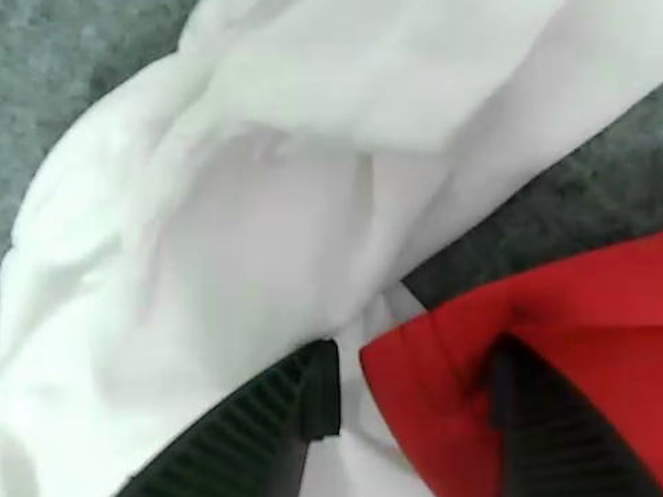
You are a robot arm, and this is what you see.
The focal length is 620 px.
Okay, point (576, 449) versus point (652, 224): which one's closer to the camera?
Point (576, 449).
Is point (173, 418) out past 3 inches from the camera?
Yes.
How far away does point (586, 314) sit from the point where this was shot? No need to be exact. Say it as you would aloud.
Five inches.
Estimate the camera's range to point (278, 338). No need to be exact. Say it as you would aloud.
Five inches.
what's the real distance point (576, 449) to point (180, 301)
No need to be exact. Say it as you would aloud.
Three inches.
Give me the range from the camera to point (180, 301). No need to be exact. Say it as you would aloud.
Five inches.
How far away does point (115, 350) sit from the point where this was shot? No need to be exact. Say it as you would aloud.
Five inches.
